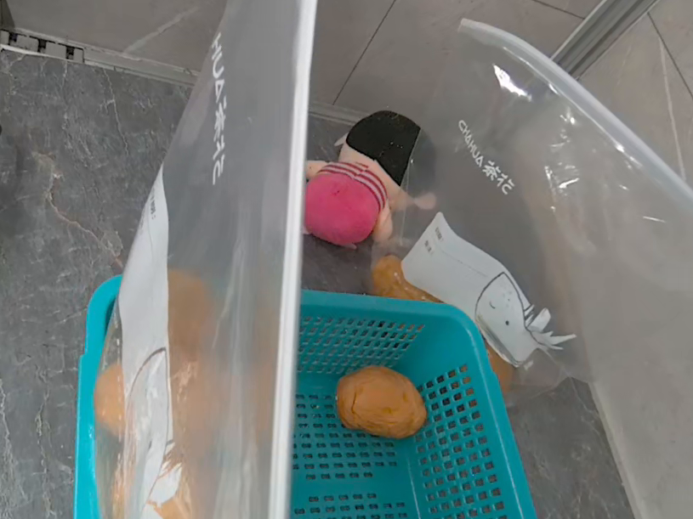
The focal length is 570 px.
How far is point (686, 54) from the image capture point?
2.424 feet

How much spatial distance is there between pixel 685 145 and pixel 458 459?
0.456 meters

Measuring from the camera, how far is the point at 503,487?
0.478 meters

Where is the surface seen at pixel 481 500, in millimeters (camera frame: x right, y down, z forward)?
(113, 195, 490)

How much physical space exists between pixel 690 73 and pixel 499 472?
0.513 metres

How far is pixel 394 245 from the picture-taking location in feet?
1.960

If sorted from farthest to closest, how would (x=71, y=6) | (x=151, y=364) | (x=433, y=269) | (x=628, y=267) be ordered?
(x=71, y=6)
(x=433, y=269)
(x=628, y=267)
(x=151, y=364)

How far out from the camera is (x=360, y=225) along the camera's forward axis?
62.1 centimetres

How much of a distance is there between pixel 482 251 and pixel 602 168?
109 millimetres

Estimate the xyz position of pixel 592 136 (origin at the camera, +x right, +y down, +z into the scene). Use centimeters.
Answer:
(16.4, -7.6, 42.1)

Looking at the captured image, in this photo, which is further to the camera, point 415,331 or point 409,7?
point 409,7

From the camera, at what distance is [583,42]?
0.837m

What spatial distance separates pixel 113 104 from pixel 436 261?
374mm

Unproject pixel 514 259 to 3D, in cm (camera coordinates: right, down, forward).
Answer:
(13.3, 0.3, 48.3)

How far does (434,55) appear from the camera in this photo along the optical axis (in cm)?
82.9

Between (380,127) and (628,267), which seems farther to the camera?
(380,127)

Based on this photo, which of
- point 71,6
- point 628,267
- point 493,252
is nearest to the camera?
point 628,267

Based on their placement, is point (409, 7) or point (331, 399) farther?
point (409, 7)

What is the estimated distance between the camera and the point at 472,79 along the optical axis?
458 millimetres

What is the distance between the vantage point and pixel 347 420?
20.37 inches

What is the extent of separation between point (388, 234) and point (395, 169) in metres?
0.068

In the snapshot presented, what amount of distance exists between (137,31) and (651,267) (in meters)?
0.603

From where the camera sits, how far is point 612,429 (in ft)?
2.390
